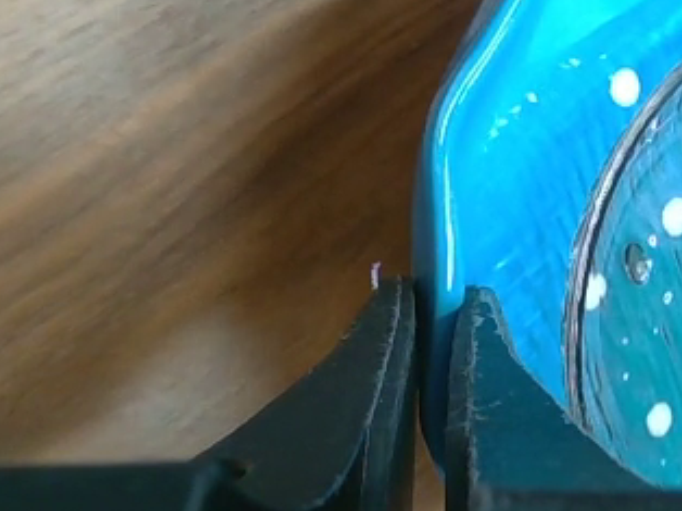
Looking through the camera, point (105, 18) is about 18.8 centimeters away.
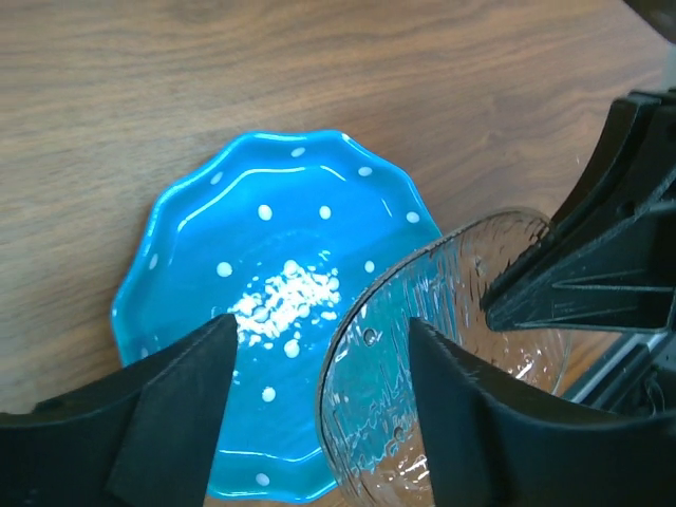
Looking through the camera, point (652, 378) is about 46.6 centimeters away.
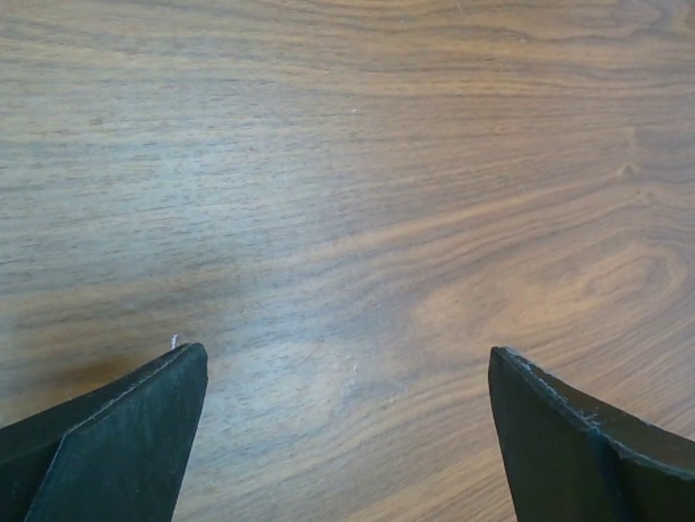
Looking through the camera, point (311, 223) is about 23.4 centimeters away.
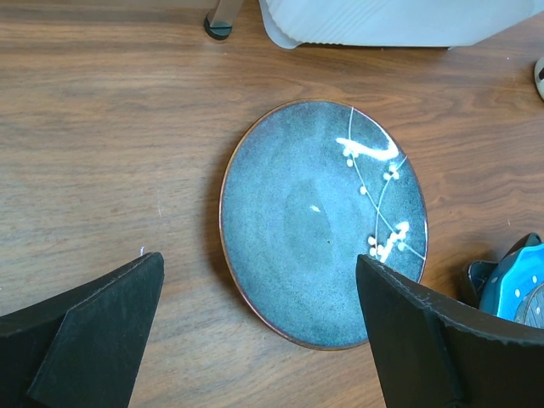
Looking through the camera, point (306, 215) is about 28.5 centimeters away.
